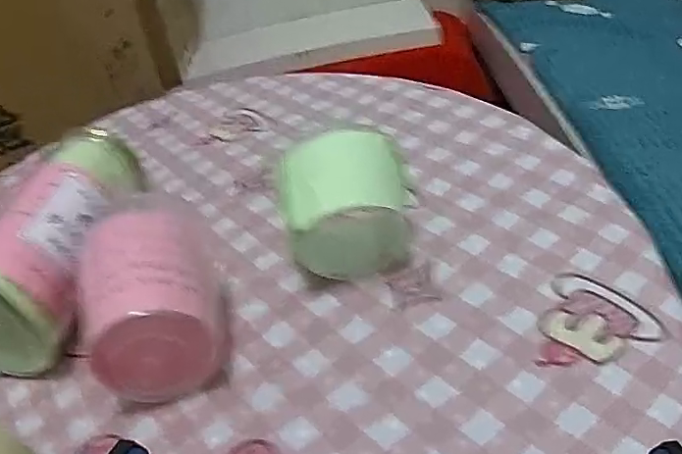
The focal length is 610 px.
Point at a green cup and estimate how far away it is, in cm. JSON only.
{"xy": [341, 181], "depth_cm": 25.4}
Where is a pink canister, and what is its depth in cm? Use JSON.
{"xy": [156, 341], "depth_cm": 22.0}
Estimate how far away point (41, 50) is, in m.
0.871
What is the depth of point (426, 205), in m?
0.318
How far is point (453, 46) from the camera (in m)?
1.409
